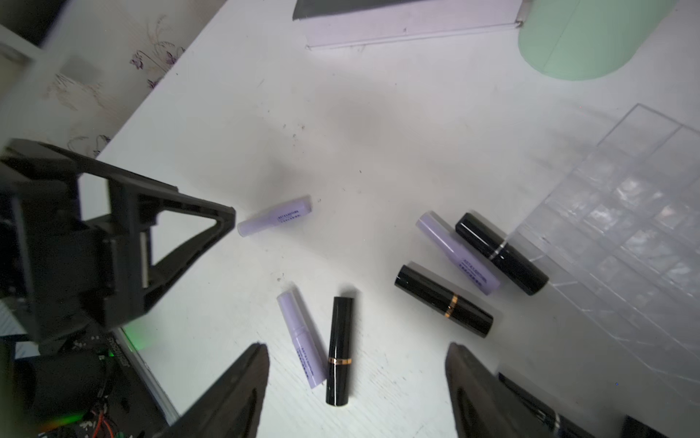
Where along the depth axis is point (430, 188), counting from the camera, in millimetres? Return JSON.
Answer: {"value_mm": 249}
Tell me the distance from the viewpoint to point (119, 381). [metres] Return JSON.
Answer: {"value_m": 0.256}
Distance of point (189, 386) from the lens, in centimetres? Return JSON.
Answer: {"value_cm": 24.7}
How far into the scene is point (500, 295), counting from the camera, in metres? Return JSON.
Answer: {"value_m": 0.208}
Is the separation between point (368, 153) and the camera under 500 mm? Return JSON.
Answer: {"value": true}
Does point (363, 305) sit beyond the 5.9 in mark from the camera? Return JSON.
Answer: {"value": true}
